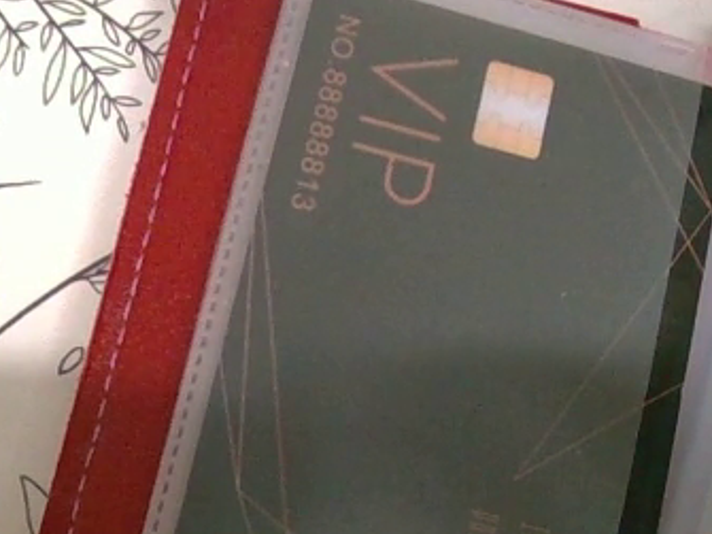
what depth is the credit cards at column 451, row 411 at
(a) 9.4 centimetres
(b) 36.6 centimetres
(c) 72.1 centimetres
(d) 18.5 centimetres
a
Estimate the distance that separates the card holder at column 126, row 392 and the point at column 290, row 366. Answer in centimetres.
1.9 centimetres
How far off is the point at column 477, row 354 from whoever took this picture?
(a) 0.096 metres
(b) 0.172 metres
a
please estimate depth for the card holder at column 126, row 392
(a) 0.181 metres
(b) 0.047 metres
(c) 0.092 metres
c
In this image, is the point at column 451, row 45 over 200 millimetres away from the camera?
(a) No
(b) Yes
a
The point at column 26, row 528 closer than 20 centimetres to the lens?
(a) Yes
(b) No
a
